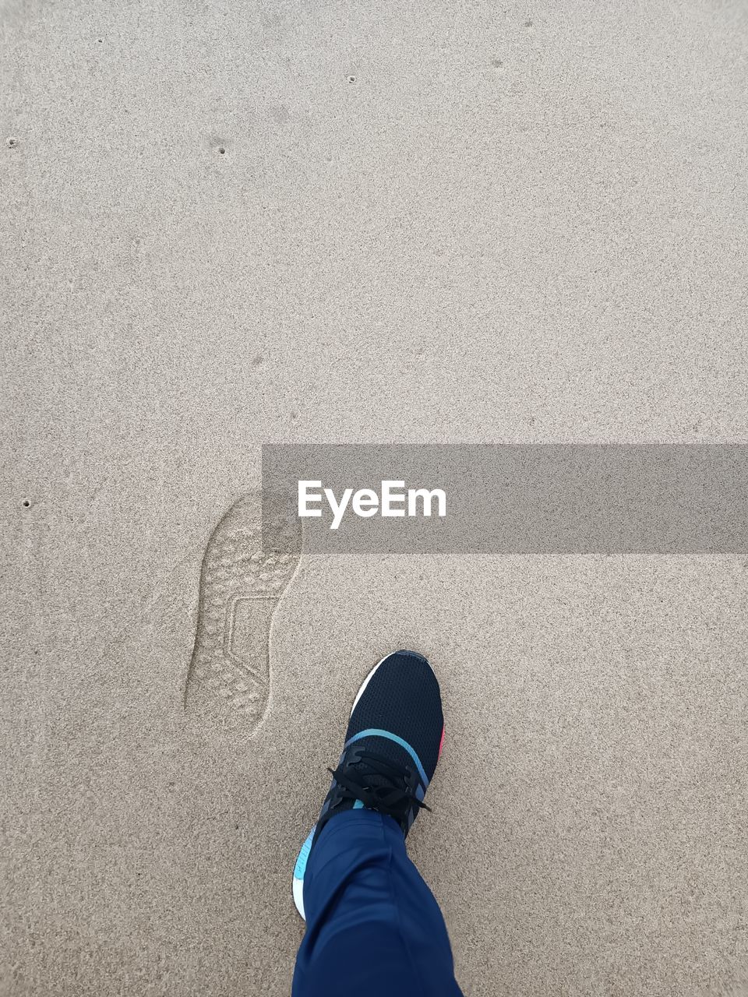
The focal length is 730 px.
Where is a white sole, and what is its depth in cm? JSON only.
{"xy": [309, 836], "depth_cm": 74.3}
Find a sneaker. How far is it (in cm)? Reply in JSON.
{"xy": [385, 751], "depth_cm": 75.9}
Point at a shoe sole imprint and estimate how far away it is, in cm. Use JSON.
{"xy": [241, 614], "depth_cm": 79.4}
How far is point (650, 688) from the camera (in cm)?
79.8
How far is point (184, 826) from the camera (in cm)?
75.5
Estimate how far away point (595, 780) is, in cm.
77.6
